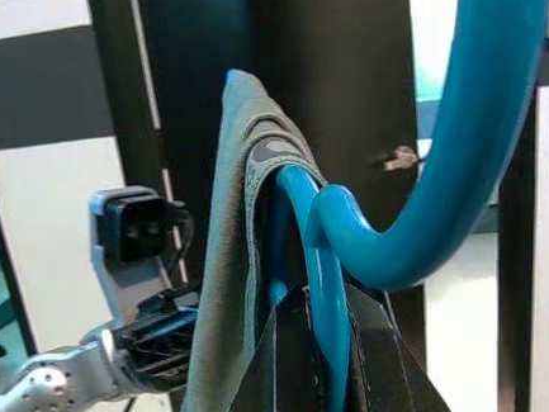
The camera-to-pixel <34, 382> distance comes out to 35.3 centimetres.
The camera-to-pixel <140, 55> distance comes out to 103.2 centimetres.
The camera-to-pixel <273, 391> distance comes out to 6.9 centimetres.
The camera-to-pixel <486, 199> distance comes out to 6.0 centimetres.
